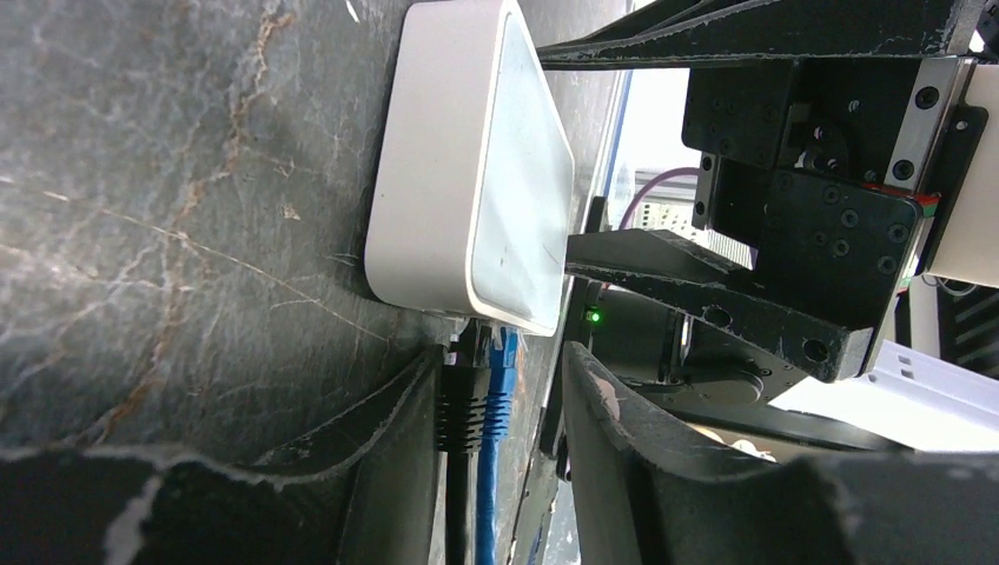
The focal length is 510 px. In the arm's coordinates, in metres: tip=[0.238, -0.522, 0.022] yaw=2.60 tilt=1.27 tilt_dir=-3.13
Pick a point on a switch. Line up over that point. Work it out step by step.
Switch: pixel (471, 177)
Spot straight below the gripper: (501, 347)
Offset right in the image: about -0.030 m
Offset up in the image: about 0.054 m
Image right, in the arm's axes = (cos(yaw), sin(yaw)) = (cos(2.60), sin(2.60)) = (-0.857, 0.516)
Image up, in the arm's axes = (-sin(yaw), cos(yaw)) = (-0.516, -0.857)
Move = offset right * image right + offset up * image up = -0.030 * (-0.857, 0.516) + 0.054 * (-0.516, -0.857) = (-0.002, -0.062) m
New position = tip + move = (0.238, -0.522) + (-0.002, -0.062) = (0.236, -0.584) m
Distance to move = sqrt((-0.002)^2 + (-0.062)^2) = 0.062 m
Lined up before moving (within 0.02 m)? 0.062 >= 0.02, so no
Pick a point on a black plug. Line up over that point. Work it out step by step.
Black plug: pixel (460, 406)
Spot straight below the gripper: (501, 347)
Offset right in the image: about -0.021 m
Offset up in the image: about -0.008 m
Image right, in the arm's axes = (cos(yaw), sin(yaw)) = (cos(2.60), sin(2.60)) = (-0.857, 0.516)
Image up, in the arm's axes = (-sin(yaw), cos(yaw)) = (-0.516, -0.857)
Move = offset right * image right + offset up * image up = -0.021 * (-0.857, 0.516) + (-0.008) * (-0.516, -0.857) = (0.022, -0.004) m
New position = tip + move = (0.238, -0.522) + (0.022, -0.004) = (0.260, -0.526) m
Distance to move = sqrt(0.022^2 + (-0.004)^2) = 0.022 m
Lined up before moving (within 0.02 m)? 0.022 >= 0.02, so no
